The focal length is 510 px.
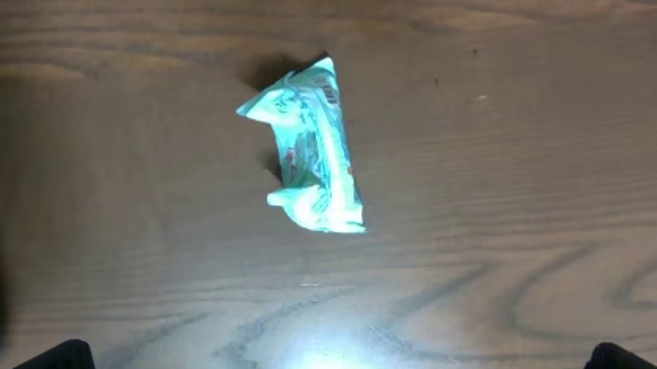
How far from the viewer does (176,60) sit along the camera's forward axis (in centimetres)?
37.3

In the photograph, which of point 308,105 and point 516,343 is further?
point 516,343

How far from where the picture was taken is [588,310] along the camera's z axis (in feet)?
1.299

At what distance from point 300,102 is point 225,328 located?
173 mm

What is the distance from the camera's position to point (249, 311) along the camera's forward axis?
0.375 meters

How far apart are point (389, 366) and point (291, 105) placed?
8.16 inches

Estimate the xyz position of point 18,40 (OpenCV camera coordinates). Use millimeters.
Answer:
(-221, -103, 365)

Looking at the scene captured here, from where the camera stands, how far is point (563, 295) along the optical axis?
0.395 metres

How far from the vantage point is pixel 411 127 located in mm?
386

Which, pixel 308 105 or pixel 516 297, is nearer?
pixel 308 105

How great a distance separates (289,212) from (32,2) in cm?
23.8

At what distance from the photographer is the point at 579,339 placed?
395 millimetres

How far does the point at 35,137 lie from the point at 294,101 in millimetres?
187

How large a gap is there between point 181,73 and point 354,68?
0.416ft

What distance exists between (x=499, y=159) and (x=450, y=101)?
2.31 inches

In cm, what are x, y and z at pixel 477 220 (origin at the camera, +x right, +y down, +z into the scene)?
(11.4, 2.8, 39.0)

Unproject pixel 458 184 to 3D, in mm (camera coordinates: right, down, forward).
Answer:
(99, 0, 389)

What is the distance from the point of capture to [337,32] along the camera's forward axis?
38.3 cm

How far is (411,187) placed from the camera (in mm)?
386

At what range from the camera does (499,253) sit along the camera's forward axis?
391 millimetres
